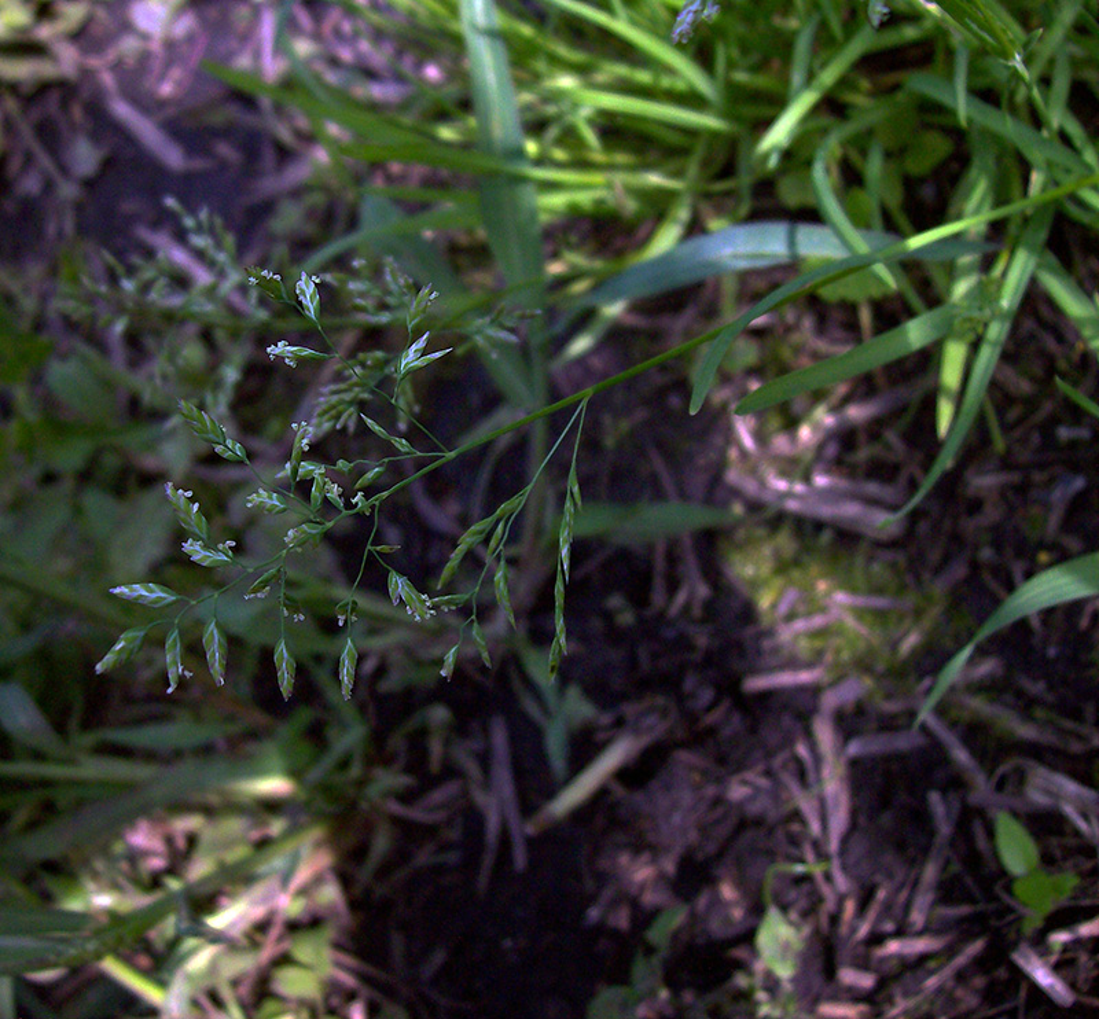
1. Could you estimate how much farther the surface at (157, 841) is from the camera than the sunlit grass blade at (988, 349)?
39 mm
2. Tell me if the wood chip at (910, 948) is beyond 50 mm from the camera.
yes
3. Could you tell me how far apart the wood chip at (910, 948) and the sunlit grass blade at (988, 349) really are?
56 mm
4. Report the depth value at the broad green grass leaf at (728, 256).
106 mm
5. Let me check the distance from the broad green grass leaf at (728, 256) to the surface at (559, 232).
37 mm
